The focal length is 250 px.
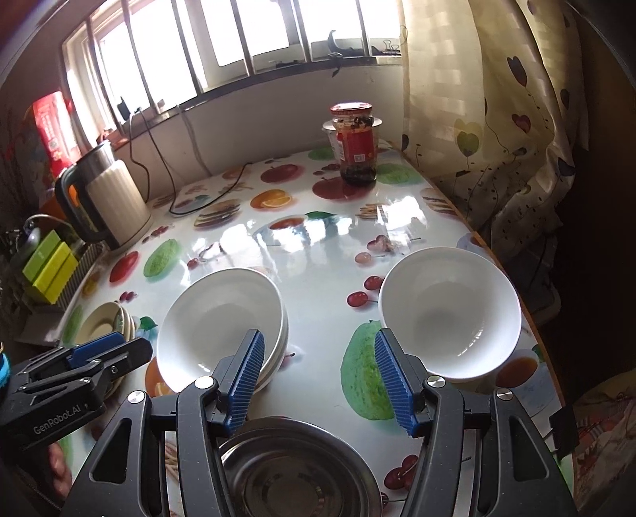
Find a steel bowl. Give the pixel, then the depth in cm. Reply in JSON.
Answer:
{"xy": [294, 473], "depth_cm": 13.5}

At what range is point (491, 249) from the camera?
0.418 meters

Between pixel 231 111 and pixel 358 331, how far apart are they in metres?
0.573

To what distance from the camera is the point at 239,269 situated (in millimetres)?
193

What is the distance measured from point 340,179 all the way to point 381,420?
1.264 feet

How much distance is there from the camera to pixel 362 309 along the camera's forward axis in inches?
9.12

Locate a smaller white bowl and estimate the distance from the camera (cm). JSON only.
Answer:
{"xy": [451, 314], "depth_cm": 18.6}

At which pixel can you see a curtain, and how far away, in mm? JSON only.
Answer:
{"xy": [497, 119], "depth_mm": 330}

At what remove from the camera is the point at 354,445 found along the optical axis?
0.150 metres

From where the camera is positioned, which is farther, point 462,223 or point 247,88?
point 247,88

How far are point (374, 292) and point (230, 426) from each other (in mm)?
200

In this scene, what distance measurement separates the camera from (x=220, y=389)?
0.073 meters

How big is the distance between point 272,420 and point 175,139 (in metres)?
0.672

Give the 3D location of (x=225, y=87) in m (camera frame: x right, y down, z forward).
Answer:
(-0.221, -0.438, 0.436)

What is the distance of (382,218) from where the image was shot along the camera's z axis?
0.320 metres

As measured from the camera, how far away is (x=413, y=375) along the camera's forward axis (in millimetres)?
79

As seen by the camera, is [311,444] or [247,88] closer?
[311,444]

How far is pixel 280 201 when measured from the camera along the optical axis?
400 millimetres

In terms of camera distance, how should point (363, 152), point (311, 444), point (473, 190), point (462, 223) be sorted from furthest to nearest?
point (473, 190)
point (363, 152)
point (462, 223)
point (311, 444)

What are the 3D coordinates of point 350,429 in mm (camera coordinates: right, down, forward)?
(26, 123, 159)
